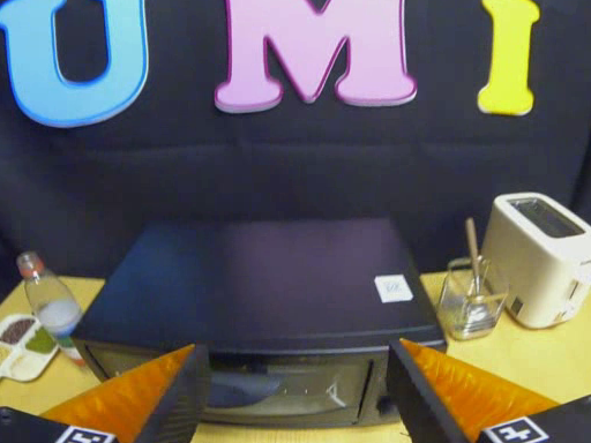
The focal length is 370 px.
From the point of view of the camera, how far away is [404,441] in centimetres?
31.8

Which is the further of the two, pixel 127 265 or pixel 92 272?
pixel 92 272

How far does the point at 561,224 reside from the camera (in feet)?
1.47

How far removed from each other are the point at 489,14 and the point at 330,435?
0.85 meters

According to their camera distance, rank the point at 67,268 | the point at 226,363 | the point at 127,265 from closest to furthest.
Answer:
the point at 226,363
the point at 127,265
the point at 67,268

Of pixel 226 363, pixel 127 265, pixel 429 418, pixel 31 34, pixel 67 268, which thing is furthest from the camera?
pixel 67 268

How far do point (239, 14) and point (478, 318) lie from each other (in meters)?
0.66

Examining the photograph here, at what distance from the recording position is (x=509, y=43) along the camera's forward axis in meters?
0.59

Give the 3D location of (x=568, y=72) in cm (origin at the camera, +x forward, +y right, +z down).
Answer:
(62.5, 64.7, -38.4)

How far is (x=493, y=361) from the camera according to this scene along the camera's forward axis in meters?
0.40

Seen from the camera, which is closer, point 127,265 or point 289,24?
point 127,265

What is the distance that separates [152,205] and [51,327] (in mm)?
377

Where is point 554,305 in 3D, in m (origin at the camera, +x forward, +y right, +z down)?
(0.402, 0.348, 0.140)

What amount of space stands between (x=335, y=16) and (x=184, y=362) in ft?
2.10

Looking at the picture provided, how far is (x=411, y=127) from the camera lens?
2.162ft

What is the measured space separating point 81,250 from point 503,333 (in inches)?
31.50

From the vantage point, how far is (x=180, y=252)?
388 millimetres

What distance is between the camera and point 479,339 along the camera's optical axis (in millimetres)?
439

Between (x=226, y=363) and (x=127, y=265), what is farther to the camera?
(x=127, y=265)

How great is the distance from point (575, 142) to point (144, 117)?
974 mm

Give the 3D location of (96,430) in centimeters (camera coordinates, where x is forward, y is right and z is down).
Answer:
(7.7, -5.6, 7.0)

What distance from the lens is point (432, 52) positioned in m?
0.59

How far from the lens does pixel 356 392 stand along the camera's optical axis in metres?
0.29
